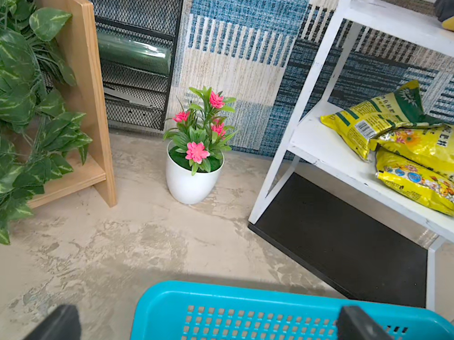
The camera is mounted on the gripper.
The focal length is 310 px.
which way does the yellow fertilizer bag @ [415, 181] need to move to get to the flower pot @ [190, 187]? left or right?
left
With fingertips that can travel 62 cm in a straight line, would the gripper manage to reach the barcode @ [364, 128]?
Yes
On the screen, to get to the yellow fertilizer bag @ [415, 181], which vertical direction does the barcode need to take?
down
